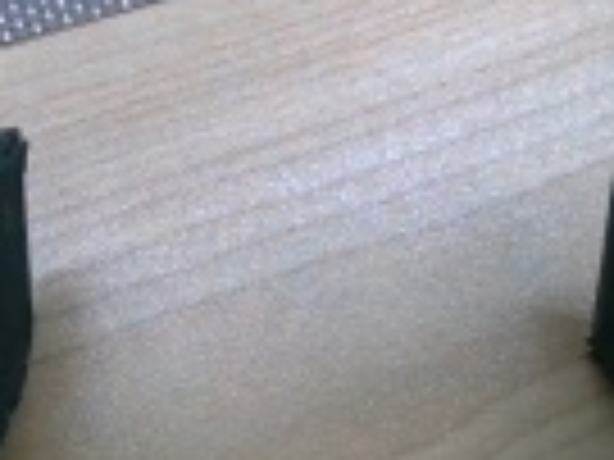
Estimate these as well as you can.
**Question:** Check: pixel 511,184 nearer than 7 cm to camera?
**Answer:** no

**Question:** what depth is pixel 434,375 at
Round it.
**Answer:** about 11 cm

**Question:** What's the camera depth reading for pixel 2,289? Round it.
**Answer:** about 9 cm

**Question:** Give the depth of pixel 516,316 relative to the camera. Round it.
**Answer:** about 11 cm

